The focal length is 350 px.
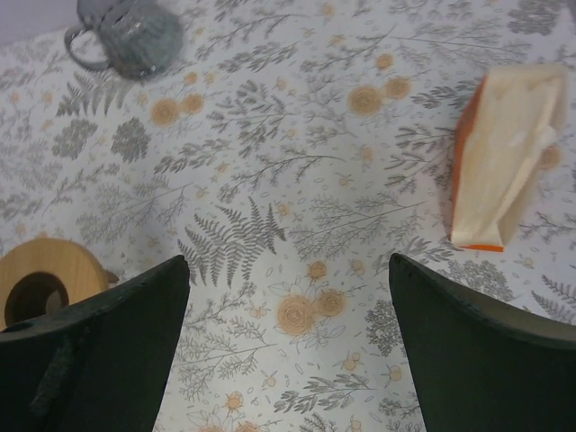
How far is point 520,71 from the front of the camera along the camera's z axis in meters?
0.28

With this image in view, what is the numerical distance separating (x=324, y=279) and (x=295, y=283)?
33 mm

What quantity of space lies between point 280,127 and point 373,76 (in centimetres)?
12.8

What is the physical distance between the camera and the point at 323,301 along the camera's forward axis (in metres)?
0.39

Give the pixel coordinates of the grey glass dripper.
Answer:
(134, 37)

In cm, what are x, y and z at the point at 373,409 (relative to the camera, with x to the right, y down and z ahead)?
(8.6, 19.8, 36.5)

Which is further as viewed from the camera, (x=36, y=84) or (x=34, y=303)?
(x=36, y=84)

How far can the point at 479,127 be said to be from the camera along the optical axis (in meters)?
0.29

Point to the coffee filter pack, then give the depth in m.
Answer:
(505, 153), 0.286 m

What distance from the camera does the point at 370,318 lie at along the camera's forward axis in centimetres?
38.1

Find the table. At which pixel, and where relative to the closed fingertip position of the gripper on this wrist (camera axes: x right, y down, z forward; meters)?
(270, 117), offset (-0.025, -0.148, 0.292)

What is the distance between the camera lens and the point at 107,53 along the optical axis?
442mm

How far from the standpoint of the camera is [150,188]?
45.5cm

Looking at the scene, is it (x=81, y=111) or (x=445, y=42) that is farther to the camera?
(x=81, y=111)

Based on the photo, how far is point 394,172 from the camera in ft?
1.32

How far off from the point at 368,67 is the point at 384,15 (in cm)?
7.2

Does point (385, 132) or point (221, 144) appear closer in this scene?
point (385, 132)

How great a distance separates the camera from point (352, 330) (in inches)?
15.05

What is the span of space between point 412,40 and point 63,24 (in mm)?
503

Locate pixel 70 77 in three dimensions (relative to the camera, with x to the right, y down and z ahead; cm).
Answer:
(-32.2, -20.7, 50.8)
